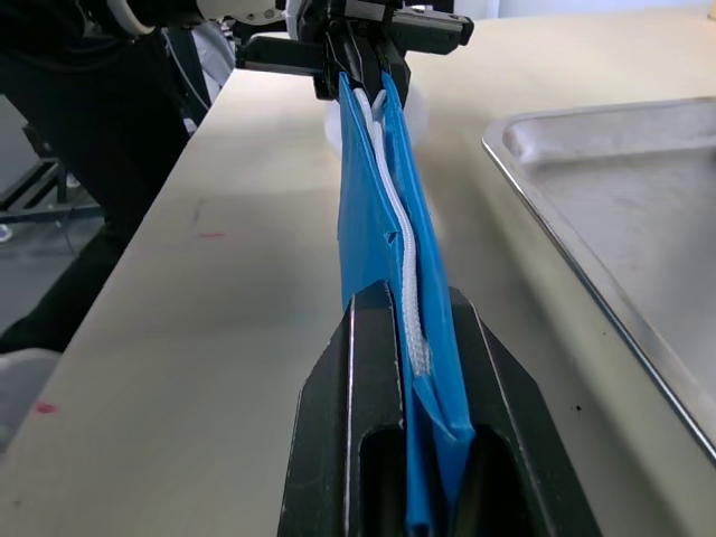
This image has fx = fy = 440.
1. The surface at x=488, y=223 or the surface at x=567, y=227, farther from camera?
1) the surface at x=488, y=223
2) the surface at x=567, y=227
1) the surface at x=488, y=223
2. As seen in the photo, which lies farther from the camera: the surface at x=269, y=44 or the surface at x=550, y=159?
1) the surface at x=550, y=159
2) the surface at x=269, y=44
1) the surface at x=550, y=159
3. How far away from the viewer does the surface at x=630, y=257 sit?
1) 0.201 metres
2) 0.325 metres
1) 0.201 metres
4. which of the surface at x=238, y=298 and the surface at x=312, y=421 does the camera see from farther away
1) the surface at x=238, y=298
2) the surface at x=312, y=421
1) the surface at x=238, y=298
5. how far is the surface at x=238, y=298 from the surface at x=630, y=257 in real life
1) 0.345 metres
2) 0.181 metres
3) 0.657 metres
2) 0.181 metres
